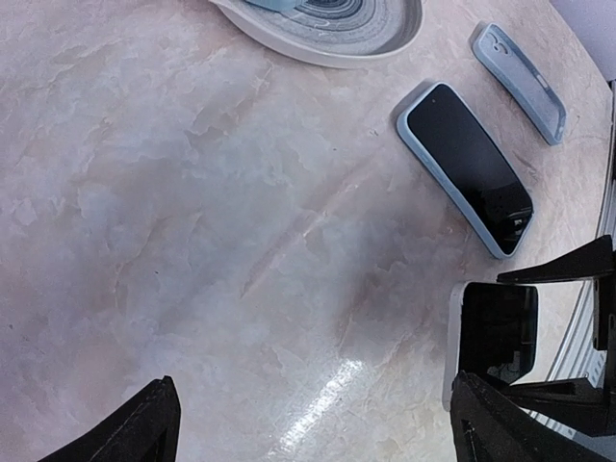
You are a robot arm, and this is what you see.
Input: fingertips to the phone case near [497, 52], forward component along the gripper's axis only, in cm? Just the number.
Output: 30
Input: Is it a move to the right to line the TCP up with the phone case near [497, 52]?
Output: yes
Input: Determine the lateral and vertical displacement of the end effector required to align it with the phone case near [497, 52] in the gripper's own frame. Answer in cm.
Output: right by 21, up by 13
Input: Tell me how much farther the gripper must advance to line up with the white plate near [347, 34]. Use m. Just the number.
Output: 0.21
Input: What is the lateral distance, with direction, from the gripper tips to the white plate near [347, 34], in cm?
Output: right by 3
